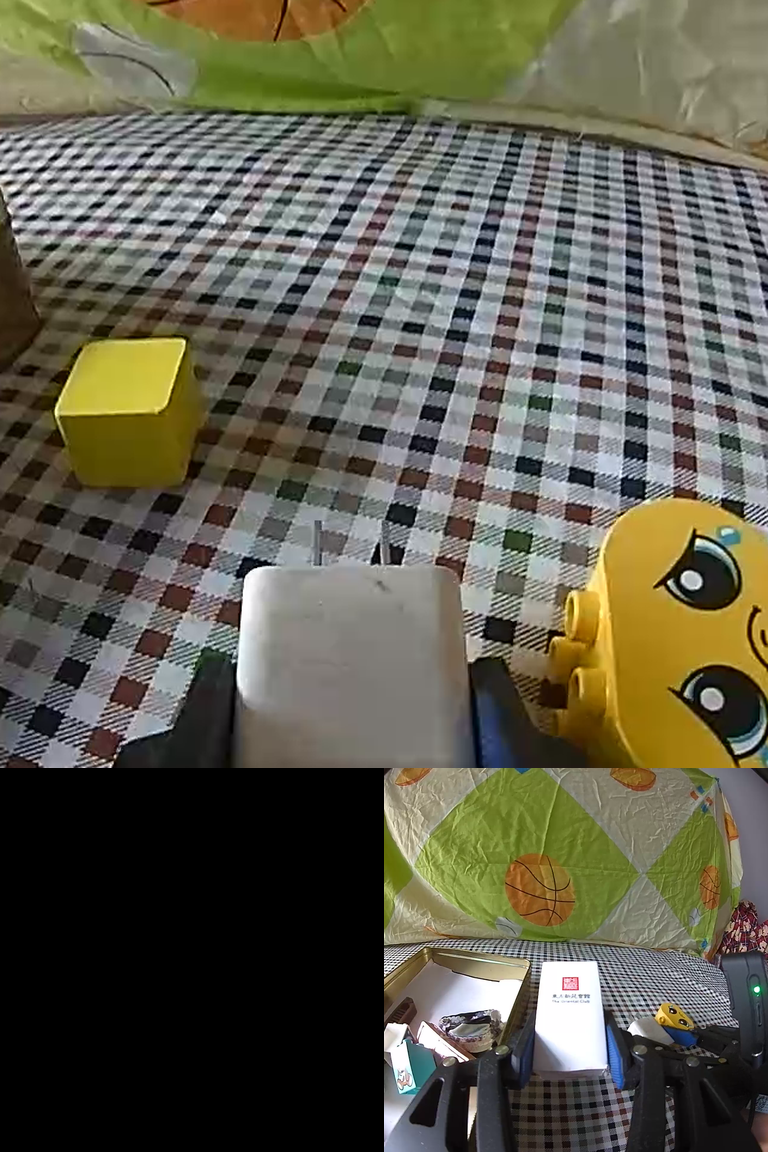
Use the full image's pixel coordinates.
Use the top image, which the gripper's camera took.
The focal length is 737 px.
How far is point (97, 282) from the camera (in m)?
0.245
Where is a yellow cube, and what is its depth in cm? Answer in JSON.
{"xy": [126, 411], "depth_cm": 16.0}
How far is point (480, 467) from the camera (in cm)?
17.9
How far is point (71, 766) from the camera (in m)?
0.127
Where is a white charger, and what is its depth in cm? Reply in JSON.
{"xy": [353, 711], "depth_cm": 10.3}
